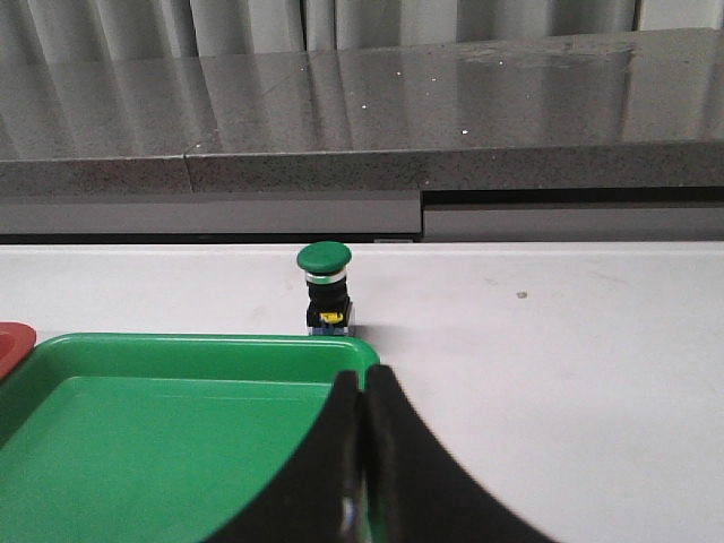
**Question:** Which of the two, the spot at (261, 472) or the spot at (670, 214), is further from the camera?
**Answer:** the spot at (670, 214)

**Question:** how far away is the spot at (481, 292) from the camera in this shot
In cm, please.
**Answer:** 47.1 cm

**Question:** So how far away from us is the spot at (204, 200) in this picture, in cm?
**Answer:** 56.8 cm

